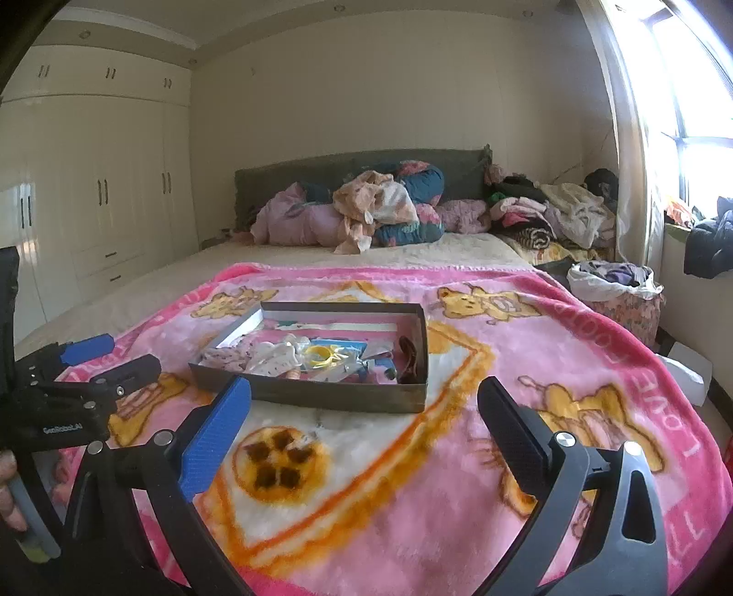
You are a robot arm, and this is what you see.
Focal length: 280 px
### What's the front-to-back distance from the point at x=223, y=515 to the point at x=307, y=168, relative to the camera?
The point at x=307, y=168 sits deeper in the scene than the point at x=223, y=515, by 1895 millimeters.

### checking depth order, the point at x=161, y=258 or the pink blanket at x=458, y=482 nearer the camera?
Comparing how far the point at x=161, y=258 and the pink blanket at x=458, y=482 are from the camera, the nearer is the pink blanket at x=458, y=482.

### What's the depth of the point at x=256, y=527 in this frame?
The distance from the camera to the point at x=256, y=527 is 153 millimeters.

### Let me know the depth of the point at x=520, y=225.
The point at x=520, y=225 sits 1404 millimeters from the camera.

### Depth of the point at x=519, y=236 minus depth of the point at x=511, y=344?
The depth of the point at x=519, y=236 minus the depth of the point at x=511, y=344 comes out to 1016 millimeters.

